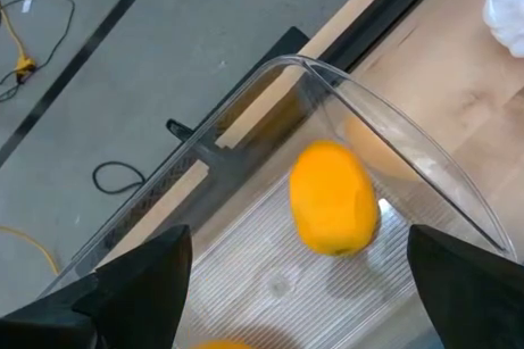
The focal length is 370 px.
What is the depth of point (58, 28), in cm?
170.6
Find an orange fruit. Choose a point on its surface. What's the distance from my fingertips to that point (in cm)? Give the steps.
Where the fingertips would meet: pixel (300, 244), depth ≈ 11.0 cm
Orange fruit: pixel (334, 208), depth ≈ 21.7 cm
Forward = object depth - fingertip depth = 21.7 - 11.0 = 10.7 cm
Right of the fingertips ≈ 3.0 cm
Down from the fingertips ≈ -0.2 cm
Straight-line distance = √(forward² + right² + down²) = √(10.7² + 3.0² + (-0.2)²) = 11.1 cm
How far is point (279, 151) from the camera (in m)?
0.291
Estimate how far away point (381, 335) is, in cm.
24.7
